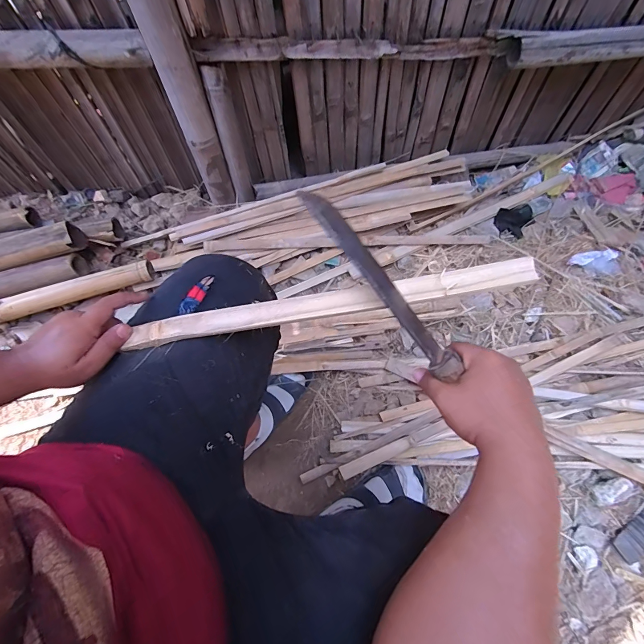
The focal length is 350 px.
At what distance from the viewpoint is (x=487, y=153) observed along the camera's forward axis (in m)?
1.049

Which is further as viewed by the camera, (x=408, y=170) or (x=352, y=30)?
(x=408, y=170)

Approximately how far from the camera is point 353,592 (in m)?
0.316

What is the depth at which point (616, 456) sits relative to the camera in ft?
2.239

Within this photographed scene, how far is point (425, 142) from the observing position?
975 millimetres

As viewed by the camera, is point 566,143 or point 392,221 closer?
point 392,221

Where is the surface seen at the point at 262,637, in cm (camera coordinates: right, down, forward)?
(-5.2, 27.8, 30.5)

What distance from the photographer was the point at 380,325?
0.825 meters

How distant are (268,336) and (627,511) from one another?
0.764 metres

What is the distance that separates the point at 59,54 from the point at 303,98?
47.7 cm

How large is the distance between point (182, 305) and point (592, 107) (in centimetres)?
133.5

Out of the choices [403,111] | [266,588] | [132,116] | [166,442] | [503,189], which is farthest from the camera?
[503,189]

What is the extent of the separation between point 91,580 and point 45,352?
256 millimetres

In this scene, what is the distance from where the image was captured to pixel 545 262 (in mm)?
922

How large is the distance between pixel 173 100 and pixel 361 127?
459 millimetres

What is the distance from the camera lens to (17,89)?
2.403ft

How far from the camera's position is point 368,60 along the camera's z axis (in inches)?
30.57

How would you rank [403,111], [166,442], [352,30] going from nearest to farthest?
[166,442] < [352,30] < [403,111]

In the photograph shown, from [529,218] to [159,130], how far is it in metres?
1.008

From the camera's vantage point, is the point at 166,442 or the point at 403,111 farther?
the point at 403,111

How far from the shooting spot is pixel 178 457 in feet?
1.298

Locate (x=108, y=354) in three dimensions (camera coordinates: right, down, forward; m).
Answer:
(-0.245, 0.038, 0.398)

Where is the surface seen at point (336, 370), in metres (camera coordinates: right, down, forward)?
(0.033, 0.112, 0.800)
